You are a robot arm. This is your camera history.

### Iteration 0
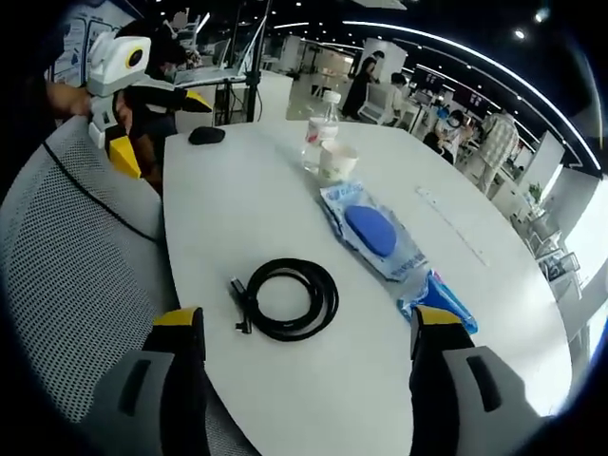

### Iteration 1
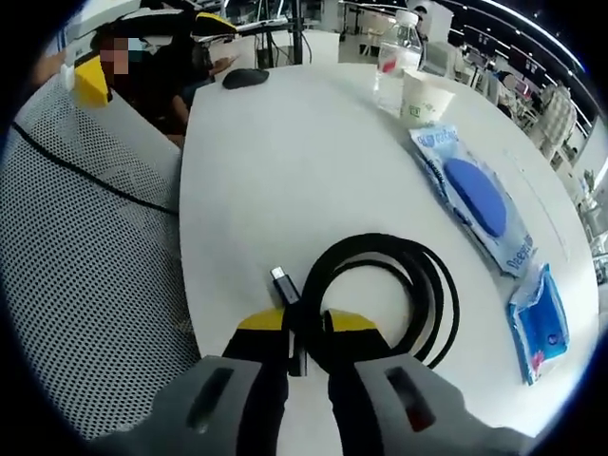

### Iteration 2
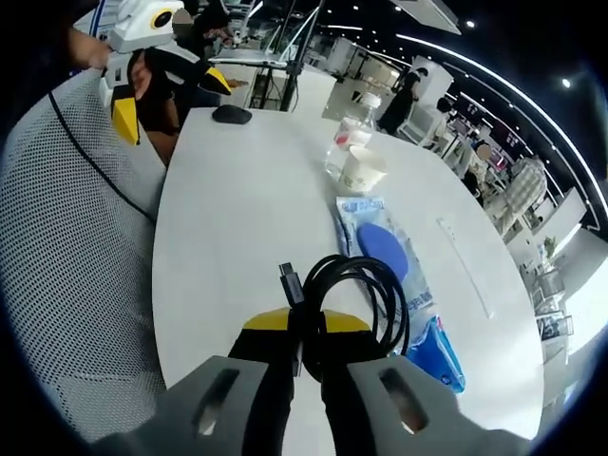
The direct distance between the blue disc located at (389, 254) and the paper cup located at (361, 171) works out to 14 cm.
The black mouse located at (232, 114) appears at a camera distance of 40 cm.
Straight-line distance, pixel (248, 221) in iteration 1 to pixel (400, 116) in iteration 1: 25 cm.
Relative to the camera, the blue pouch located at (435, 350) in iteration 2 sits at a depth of 18 cm.
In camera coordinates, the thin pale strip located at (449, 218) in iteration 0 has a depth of 44 cm.
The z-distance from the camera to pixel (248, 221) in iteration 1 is 16 cm.
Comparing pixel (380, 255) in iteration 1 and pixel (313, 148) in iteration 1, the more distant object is pixel (313, 148) in iteration 1.
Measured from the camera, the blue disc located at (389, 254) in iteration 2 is 28 cm away.
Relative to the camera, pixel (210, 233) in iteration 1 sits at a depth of 15 cm.
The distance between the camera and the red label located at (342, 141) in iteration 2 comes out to 33 cm.
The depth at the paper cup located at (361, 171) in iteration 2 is 30 cm.
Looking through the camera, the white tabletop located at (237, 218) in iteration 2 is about 26 cm away.
